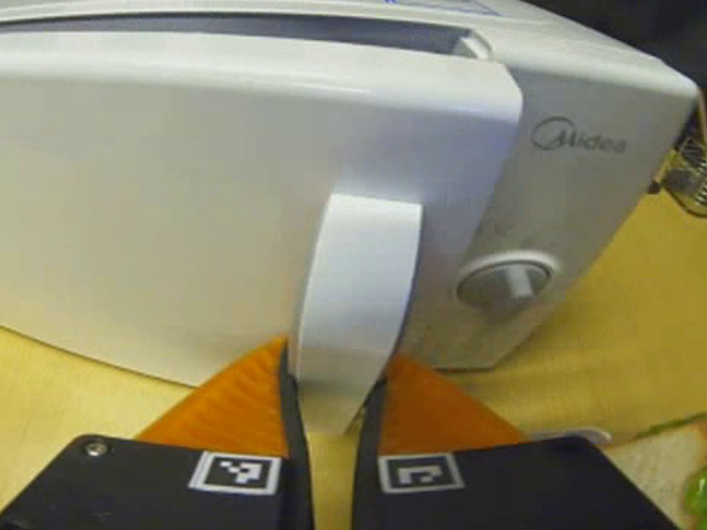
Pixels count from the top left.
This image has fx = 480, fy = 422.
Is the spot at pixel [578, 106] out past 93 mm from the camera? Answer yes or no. Yes.
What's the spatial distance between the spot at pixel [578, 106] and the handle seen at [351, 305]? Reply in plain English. Measured in 3D, the distance from the spot at pixel [578, 106] to the handle seen at [351, 305] is 99 mm.
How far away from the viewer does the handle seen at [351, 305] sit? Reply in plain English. The distance from the camera to the handle seen at [351, 305] comes out to 104 mm.
